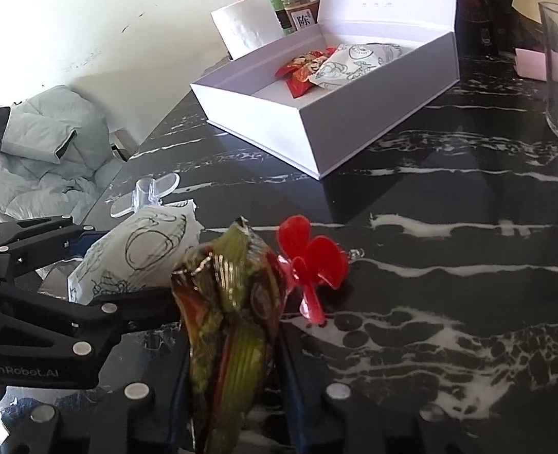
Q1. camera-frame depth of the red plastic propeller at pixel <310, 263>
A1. 15 cm

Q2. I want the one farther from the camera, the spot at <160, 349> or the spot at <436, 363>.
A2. the spot at <160, 349>

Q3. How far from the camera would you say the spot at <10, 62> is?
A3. 73 cm

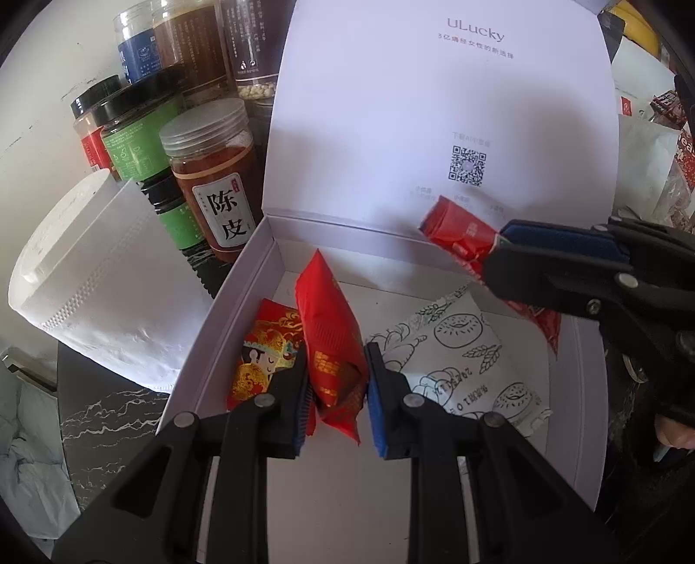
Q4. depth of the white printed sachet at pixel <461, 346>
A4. 12 cm

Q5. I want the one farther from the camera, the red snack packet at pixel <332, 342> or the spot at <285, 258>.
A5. the spot at <285, 258>

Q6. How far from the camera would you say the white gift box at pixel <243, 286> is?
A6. 14 cm

